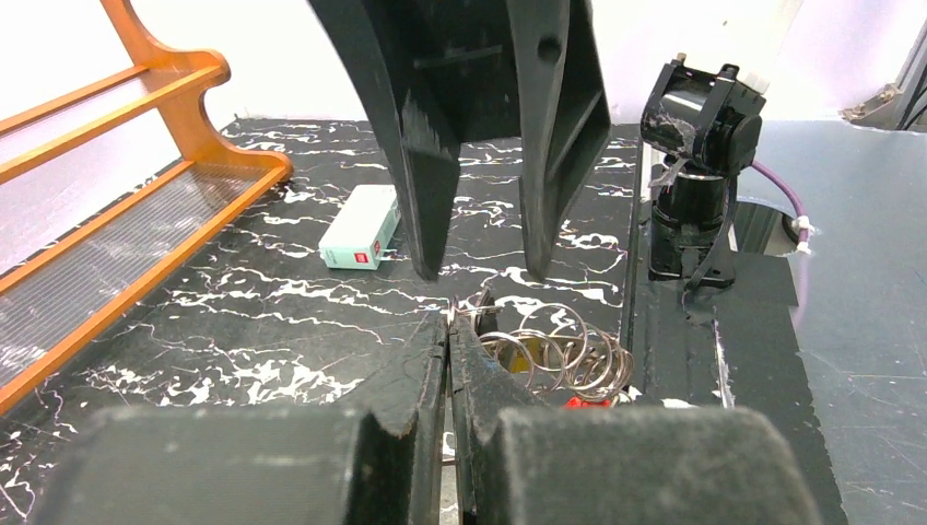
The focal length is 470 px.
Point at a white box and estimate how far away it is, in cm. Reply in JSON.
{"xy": [355, 240], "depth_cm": 47.1}
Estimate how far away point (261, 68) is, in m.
0.836
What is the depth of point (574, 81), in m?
0.182
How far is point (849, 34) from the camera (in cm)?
56.9
